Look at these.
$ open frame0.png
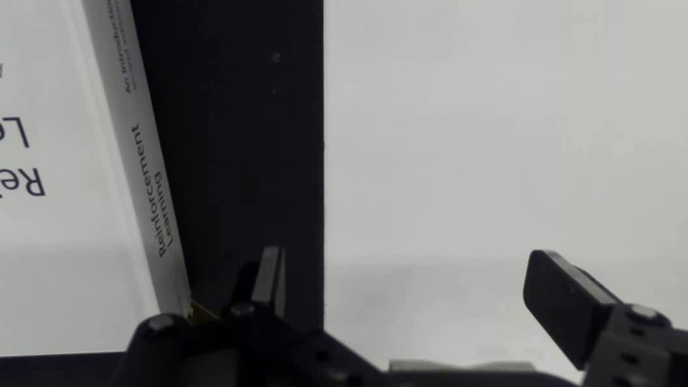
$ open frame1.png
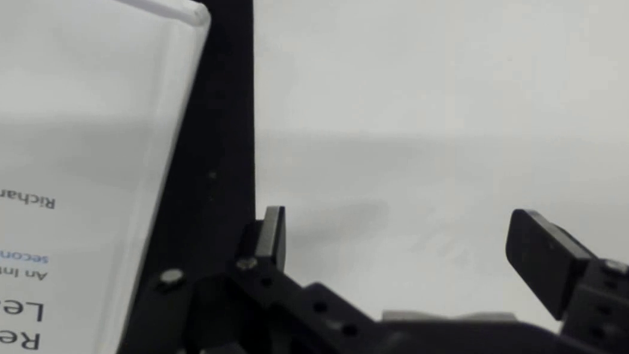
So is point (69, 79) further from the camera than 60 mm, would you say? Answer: yes
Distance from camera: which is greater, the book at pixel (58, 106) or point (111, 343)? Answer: point (111, 343)
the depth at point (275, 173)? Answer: 201 mm
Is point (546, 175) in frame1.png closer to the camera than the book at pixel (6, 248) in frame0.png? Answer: no
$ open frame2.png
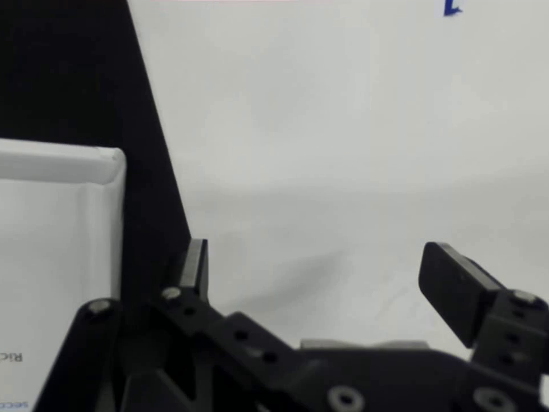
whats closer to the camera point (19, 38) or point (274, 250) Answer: point (19, 38)
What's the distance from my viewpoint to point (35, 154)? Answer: 141 mm
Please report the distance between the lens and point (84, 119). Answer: 145 mm
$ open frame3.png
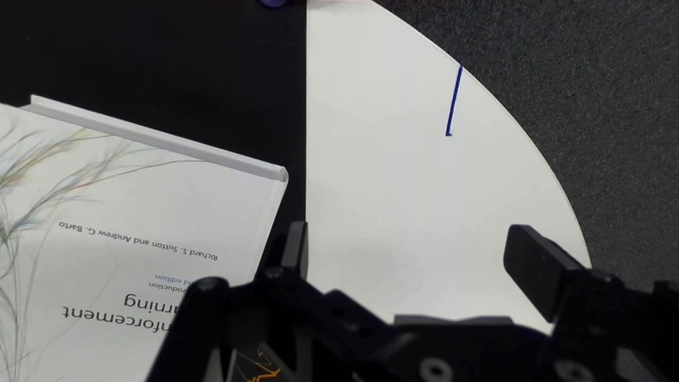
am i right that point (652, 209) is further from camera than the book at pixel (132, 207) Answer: yes
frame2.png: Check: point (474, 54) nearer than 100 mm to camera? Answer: no
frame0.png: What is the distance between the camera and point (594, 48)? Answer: 196 mm
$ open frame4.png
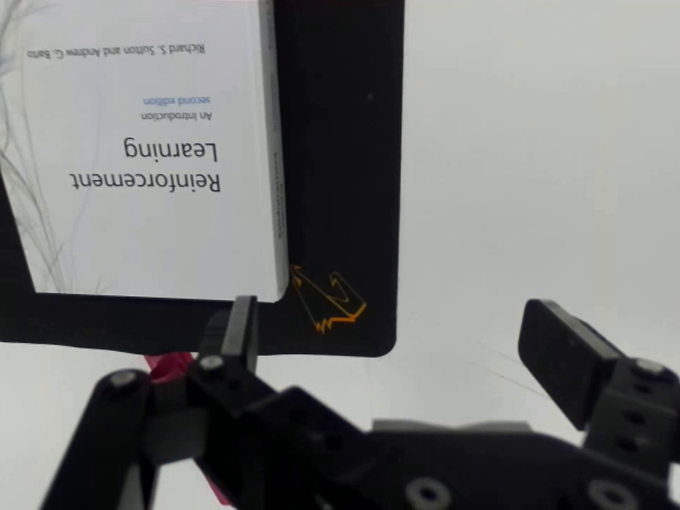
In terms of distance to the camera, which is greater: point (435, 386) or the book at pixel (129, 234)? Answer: point (435, 386)
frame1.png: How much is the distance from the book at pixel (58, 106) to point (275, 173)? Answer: 97 mm
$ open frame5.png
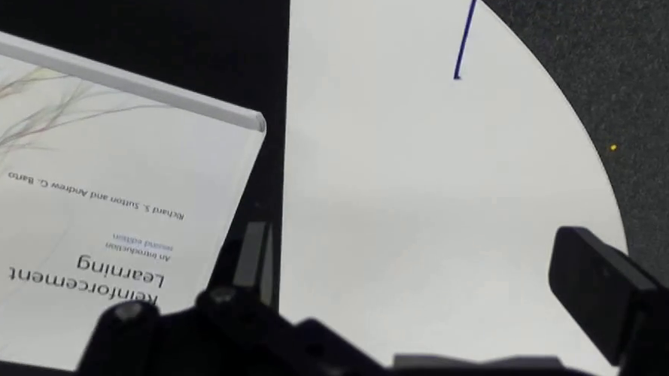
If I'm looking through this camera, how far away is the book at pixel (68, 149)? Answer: 308 mm
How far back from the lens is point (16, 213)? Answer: 322 mm
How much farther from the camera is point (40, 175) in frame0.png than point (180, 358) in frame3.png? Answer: 81 mm
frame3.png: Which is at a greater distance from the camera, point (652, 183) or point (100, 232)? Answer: point (652, 183)
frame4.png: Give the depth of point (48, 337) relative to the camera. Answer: 407 mm
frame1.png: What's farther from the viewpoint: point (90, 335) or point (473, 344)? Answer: point (90, 335)
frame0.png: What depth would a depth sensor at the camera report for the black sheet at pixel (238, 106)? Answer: 195 mm
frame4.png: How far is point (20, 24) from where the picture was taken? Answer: 262 mm
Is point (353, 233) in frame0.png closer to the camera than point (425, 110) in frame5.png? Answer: yes
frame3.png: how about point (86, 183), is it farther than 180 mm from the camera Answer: yes
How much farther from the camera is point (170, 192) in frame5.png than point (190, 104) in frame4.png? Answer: 58 mm
